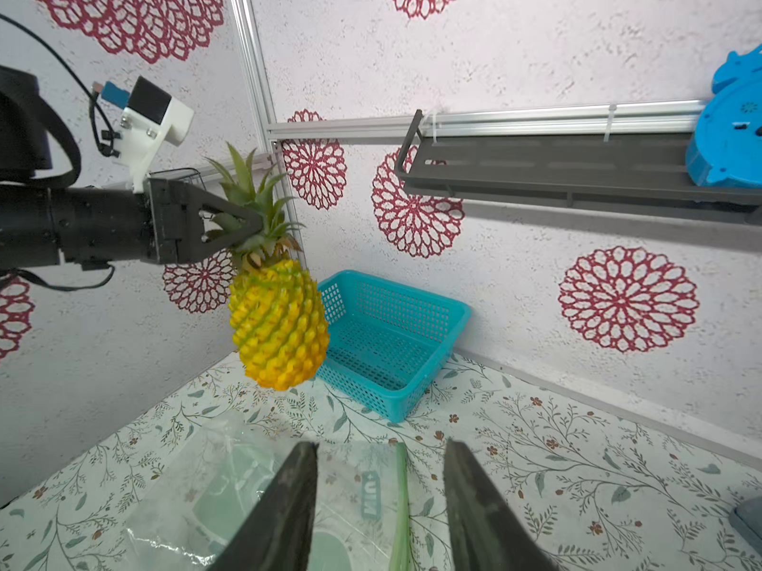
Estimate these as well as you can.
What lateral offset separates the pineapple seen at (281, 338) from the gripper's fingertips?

4.5 in left, more or less.

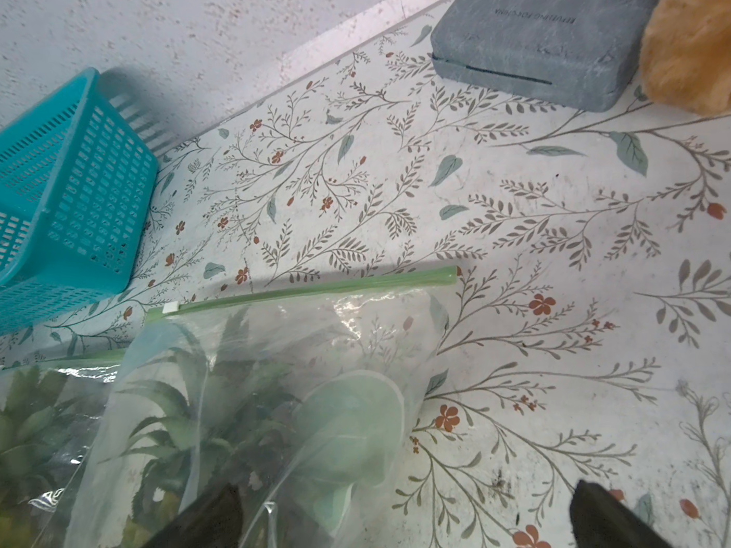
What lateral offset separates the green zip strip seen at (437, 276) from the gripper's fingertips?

0.7 in right, more or less.

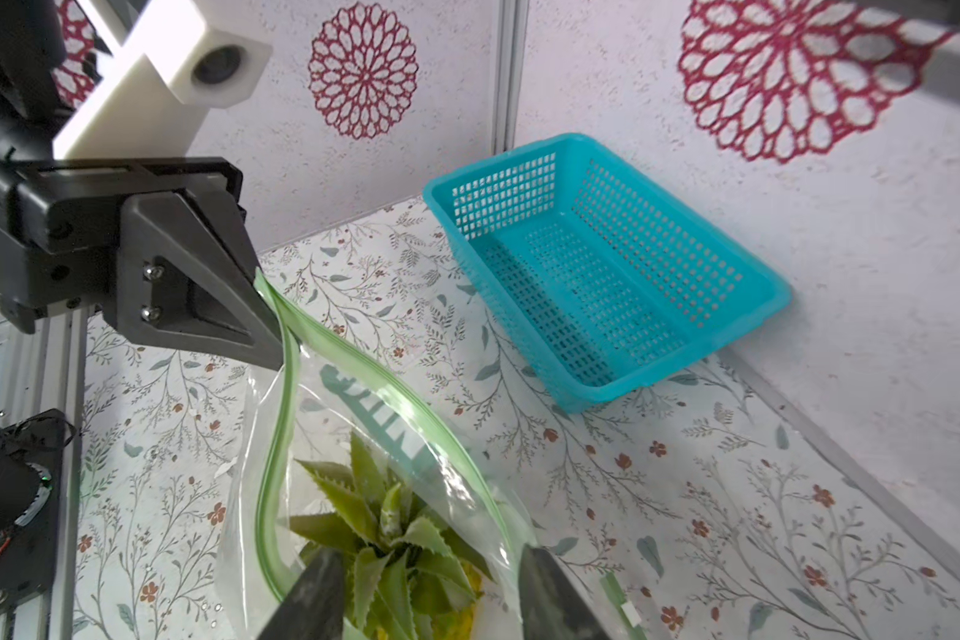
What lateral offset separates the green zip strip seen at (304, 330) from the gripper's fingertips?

2.2 in left, more or less.

